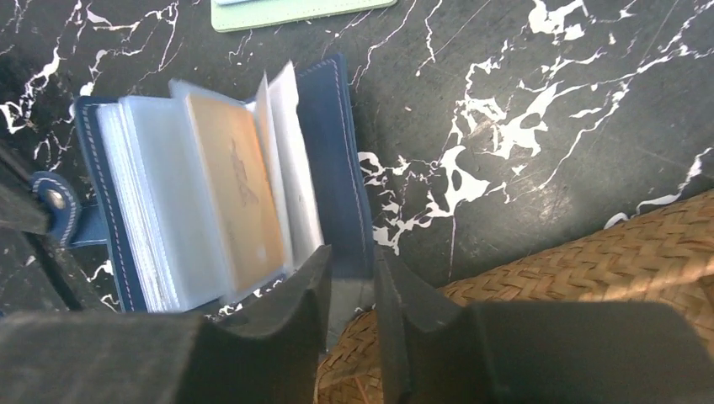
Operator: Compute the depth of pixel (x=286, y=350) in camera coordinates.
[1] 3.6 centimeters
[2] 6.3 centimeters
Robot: [2] 6.3 centimeters
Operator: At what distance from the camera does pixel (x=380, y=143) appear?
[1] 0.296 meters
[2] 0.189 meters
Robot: [2] 0.189 meters
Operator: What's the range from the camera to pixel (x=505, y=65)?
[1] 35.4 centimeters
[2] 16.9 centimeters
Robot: [2] 16.9 centimeters
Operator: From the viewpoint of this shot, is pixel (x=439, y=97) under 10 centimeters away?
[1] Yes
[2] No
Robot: [2] No
